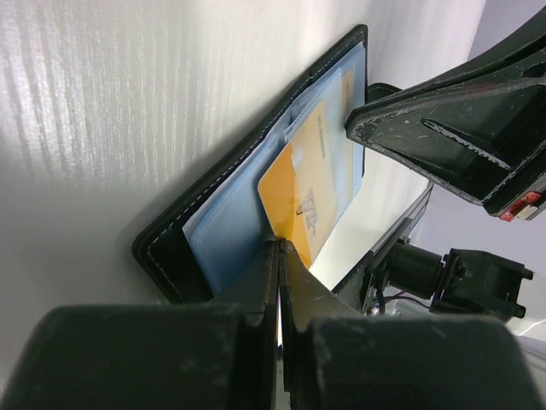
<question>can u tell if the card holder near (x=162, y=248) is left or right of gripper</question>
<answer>Left.</answer>
